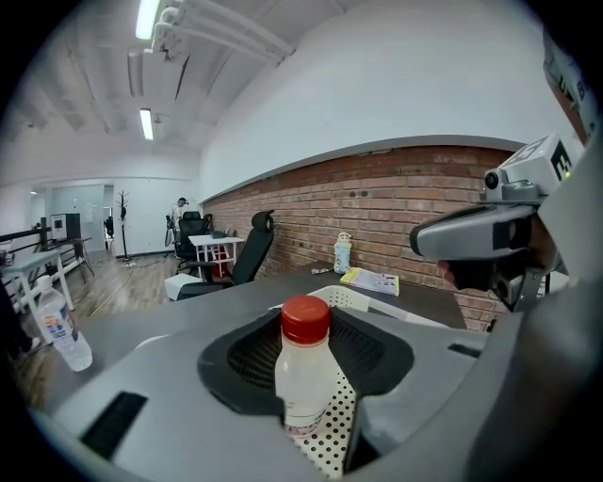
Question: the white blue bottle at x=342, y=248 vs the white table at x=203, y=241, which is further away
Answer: the white table

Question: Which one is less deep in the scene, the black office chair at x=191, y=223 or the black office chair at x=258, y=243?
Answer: the black office chair at x=258, y=243

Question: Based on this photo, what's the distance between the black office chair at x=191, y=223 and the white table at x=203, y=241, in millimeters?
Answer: about 1409 mm

